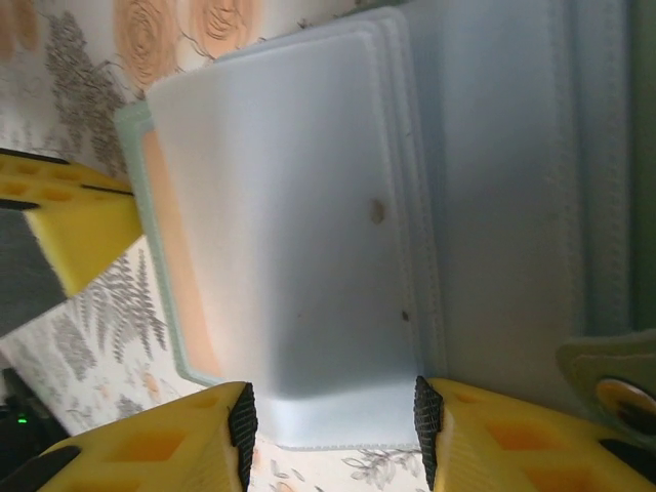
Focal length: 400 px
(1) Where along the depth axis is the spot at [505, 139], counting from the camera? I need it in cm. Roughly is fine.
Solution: 7 centimetres
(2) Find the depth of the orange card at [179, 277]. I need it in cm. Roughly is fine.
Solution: 14 centimetres
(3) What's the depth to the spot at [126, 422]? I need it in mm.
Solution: 70 millimetres
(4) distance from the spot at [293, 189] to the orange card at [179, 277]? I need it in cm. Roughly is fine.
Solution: 7 centimetres
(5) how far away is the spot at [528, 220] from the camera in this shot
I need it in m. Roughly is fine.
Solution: 0.07 metres
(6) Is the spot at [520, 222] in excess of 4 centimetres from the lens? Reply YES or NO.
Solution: YES
